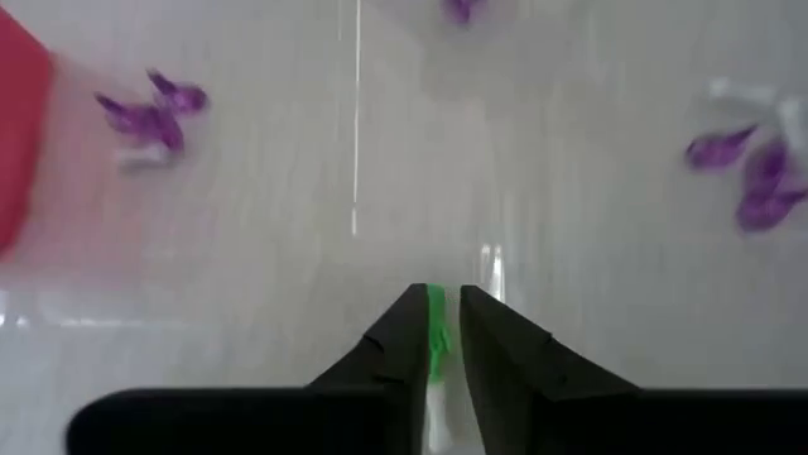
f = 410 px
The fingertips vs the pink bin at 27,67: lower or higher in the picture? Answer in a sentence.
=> In the picture, the fingertips appear lower than the pink bin at 27,67.
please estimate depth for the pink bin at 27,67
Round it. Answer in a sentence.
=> The image puts the pink bin at 27,67 at a depth of 0.18 metres.
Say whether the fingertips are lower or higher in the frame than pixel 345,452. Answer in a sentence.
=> The fingertips are higher in the frame.
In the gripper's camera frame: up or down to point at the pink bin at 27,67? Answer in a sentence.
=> The gripper, to aim squarely at the pink bin at 27,67, must move in the image up.
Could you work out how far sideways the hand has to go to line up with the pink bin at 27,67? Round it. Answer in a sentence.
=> The left/right gap between the gripper fingers and the pink bin at 27,67 measures 0.18 metres left.
